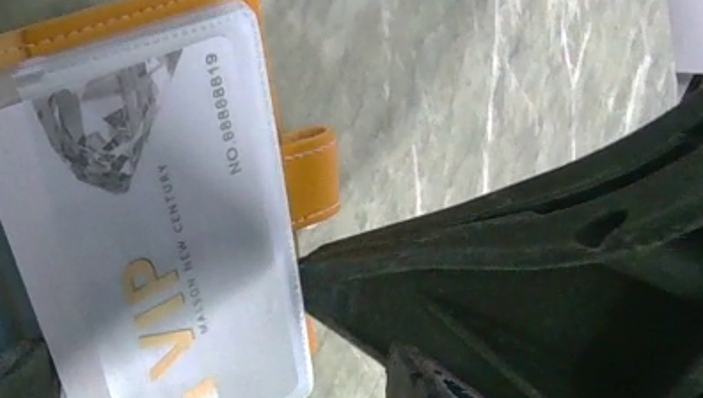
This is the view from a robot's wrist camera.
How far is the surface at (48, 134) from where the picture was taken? The estimated depth of the surface at (48, 134) from the camera is 12.8 cm.
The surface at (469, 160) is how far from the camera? The surface at (469, 160) lies at roughly 27.5 cm from the camera.
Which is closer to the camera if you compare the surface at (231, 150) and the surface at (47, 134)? Between the surface at (231, 150) and the surface at (47, 134), the one closer to the camera is the surface at (47, 134).
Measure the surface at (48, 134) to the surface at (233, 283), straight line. The estimated distance from the surface at (233, 283) to the surface at (48, 134) is 5.2 cm.
